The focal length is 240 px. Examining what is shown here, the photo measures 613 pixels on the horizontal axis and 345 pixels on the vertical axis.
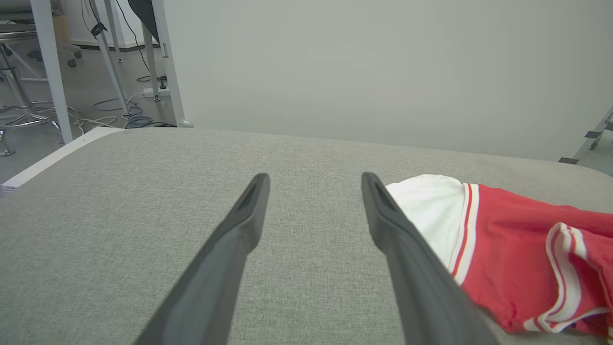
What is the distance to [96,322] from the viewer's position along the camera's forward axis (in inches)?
6.36

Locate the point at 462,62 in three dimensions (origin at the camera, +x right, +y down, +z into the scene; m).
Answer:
(0.376, -0.246, 0.549)

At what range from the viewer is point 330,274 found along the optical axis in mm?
208

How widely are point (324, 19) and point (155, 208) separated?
1.676 ft

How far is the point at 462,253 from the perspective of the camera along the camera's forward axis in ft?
0.744

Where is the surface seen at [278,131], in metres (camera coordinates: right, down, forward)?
(-0.080, -0.101, 0.701)

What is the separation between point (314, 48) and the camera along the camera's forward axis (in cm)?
56.4

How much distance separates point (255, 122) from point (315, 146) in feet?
1.124

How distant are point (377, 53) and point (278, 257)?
529mm

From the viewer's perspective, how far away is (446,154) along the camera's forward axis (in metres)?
0.441

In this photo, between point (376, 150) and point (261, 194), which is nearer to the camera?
point (261, 194)

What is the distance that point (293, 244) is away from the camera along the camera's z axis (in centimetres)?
22.9

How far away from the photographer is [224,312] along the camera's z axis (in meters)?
0.063

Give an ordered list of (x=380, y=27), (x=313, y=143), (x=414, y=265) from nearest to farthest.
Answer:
(x=414, y=265) < (x=313, y=143) < (x=380, y=27)

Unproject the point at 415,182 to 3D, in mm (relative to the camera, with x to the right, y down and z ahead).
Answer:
(152, 24, 321)

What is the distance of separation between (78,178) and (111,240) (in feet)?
0.473

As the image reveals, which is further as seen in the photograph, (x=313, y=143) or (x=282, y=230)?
(x=313, y=143)

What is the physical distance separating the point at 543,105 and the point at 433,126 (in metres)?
0.278

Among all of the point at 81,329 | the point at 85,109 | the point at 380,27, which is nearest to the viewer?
the point at 81,329

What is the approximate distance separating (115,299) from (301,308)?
0.479 feet

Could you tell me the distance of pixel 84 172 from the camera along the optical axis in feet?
0.997

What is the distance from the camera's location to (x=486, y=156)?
1.509 ft
